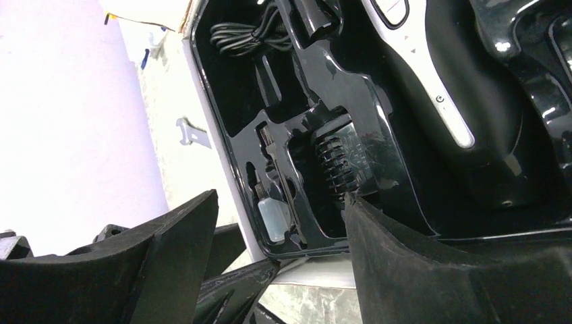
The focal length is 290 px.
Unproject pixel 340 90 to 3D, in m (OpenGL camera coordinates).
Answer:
(0.023, 0.033, -0.135)

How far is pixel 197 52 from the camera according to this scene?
21.5cm

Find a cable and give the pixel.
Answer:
(243, 34)

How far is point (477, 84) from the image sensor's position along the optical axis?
0.10 m

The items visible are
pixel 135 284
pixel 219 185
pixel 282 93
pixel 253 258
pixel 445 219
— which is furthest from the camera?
pixel 219 185

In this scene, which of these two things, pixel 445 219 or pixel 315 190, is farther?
pixel 315 190

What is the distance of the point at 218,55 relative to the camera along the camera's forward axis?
8.54 inches

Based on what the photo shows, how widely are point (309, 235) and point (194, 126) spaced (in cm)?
31.2

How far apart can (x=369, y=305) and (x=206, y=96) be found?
0.18 m

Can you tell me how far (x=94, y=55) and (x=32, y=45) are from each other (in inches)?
3.84

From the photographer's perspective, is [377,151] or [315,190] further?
[315,190]

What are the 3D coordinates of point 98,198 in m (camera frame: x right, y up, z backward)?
(-0.406, -0.079, -0.611)

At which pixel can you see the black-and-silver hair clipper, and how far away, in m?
(432, 88), 0.105 m

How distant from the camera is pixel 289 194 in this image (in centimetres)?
18.2

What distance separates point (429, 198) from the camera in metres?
0.12

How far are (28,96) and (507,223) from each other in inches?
28.87

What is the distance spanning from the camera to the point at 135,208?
0.65 metres

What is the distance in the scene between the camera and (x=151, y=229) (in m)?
0.09

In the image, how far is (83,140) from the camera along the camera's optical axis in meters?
0.59
